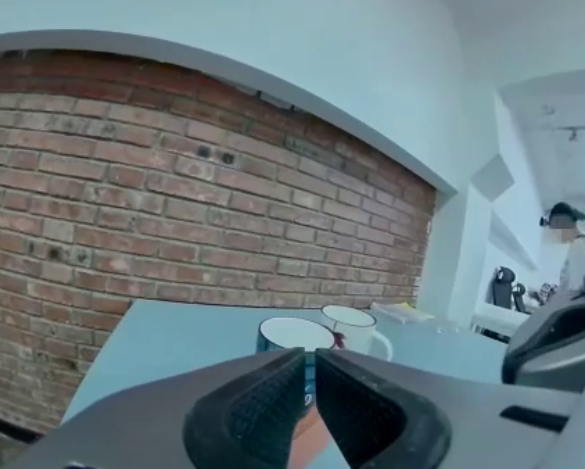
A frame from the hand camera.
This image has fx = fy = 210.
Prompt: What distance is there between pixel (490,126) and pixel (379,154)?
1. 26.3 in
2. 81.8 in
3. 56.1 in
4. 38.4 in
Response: 1

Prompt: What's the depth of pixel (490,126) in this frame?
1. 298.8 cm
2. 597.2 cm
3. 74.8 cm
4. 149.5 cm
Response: 3

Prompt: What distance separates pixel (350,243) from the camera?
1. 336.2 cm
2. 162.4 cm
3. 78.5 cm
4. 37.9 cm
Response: 3

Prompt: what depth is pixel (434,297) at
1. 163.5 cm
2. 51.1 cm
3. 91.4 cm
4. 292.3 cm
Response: 3

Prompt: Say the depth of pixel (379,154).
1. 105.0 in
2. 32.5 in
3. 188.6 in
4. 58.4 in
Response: 2

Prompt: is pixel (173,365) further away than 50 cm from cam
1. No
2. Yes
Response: 1

